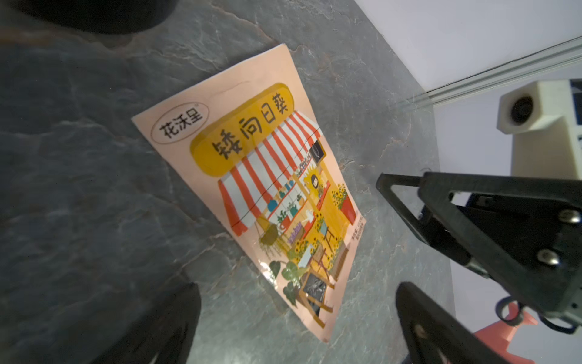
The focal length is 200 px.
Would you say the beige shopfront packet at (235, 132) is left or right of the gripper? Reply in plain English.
For alignment with the beige shopfront packet, the direction of travel is left.
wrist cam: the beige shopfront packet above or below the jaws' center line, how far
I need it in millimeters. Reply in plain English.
The gripper's vertical error to the beige shopfront packet, expressed in its own frame, is 57 millimetres up.
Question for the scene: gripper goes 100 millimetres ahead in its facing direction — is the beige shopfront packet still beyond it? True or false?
false
